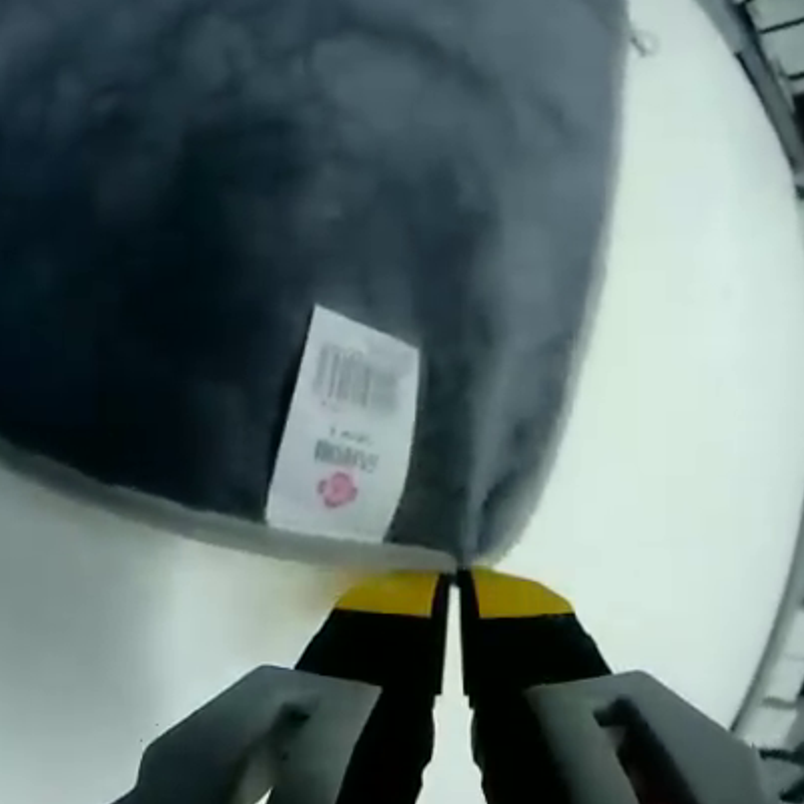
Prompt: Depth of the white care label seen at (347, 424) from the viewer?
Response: About 10.2 cm.

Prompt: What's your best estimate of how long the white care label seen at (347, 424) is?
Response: About 5.4 cm.

